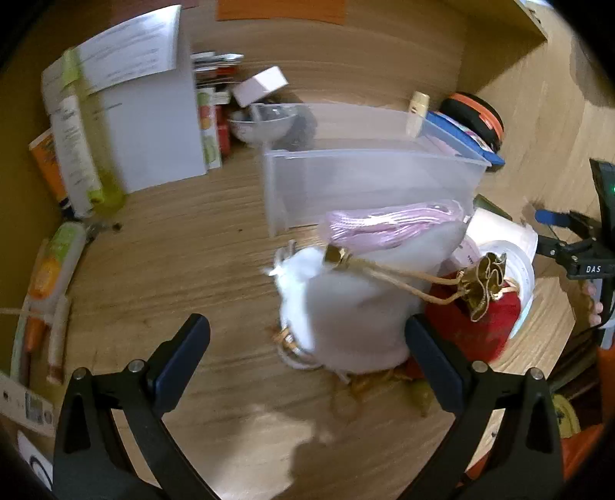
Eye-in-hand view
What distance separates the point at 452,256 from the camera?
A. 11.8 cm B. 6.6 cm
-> A
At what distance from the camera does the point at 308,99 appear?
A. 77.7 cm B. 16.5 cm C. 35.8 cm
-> C
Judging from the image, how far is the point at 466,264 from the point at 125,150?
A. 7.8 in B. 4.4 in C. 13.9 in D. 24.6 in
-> C
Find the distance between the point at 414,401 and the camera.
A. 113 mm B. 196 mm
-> A
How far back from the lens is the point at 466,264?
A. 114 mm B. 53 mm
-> A
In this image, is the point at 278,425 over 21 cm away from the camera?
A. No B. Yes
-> A
